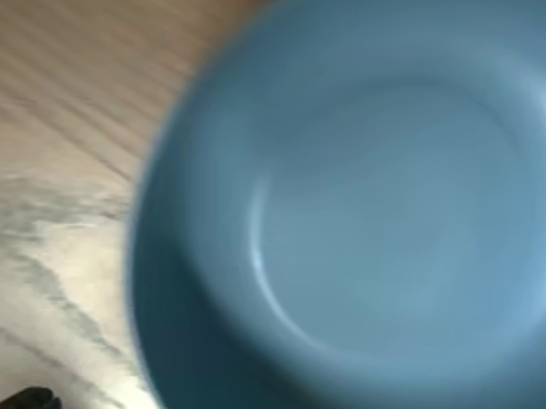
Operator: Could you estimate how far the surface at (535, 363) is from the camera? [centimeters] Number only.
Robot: 25.0
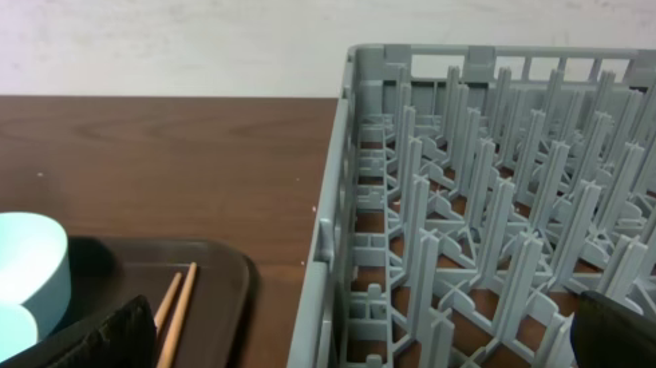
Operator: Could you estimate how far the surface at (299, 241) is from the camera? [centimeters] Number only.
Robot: 36.0
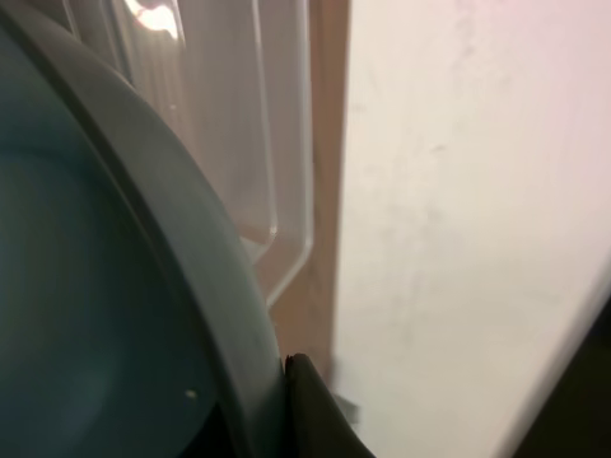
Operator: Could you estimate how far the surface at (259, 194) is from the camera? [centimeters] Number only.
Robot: 33.9
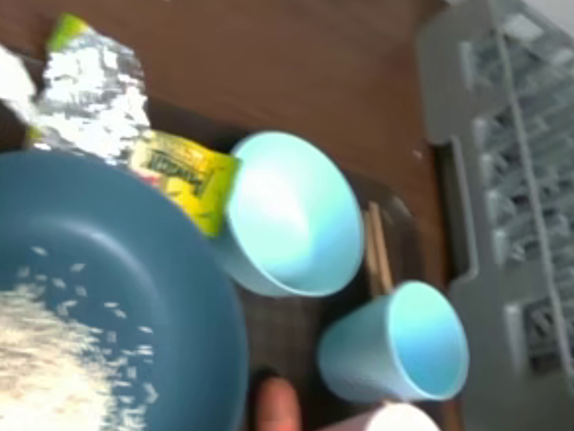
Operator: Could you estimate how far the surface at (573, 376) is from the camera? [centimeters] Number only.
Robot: 48.7
